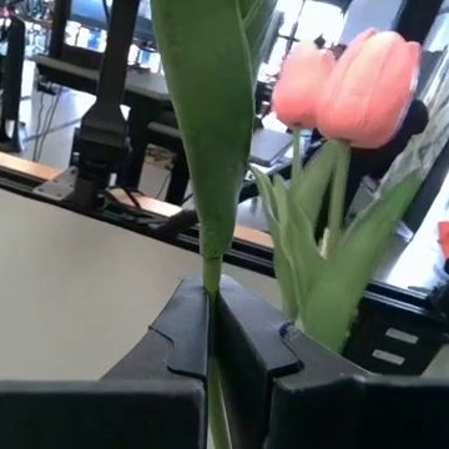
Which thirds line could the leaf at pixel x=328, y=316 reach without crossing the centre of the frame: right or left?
Right.
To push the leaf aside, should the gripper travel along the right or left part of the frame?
Right.
